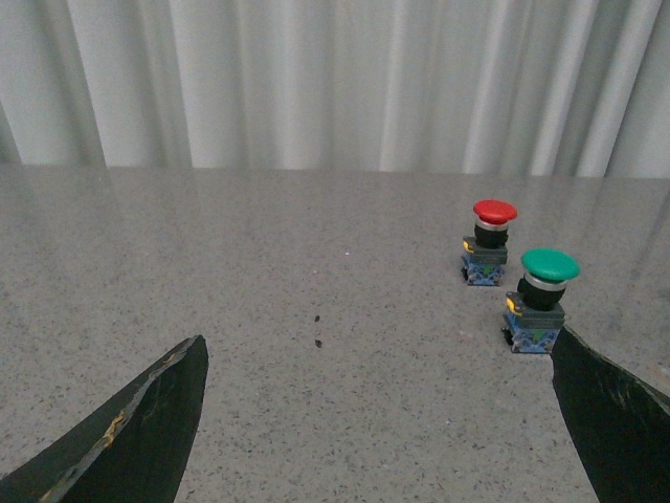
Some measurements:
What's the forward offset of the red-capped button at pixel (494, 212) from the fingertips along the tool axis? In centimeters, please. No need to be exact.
Approximately 26 cm.
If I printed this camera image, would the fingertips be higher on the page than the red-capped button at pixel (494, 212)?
No.
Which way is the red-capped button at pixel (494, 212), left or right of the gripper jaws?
Right, judging by the image.
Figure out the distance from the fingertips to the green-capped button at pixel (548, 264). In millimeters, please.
Around 238 mm to the green-capped button at pixel (548, 264).
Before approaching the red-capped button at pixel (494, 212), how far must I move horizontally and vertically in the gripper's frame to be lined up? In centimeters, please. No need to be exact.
Aligning the claw with the red-capped button at pixel (494, 212) in the tool frame takes 13 cm right and 8 cm down.
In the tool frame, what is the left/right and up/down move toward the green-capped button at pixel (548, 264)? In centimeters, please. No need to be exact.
To center the green-capped button at pixel (548, 264) on the tool axis, the gripper moves 14 cm right and 8 cm down.
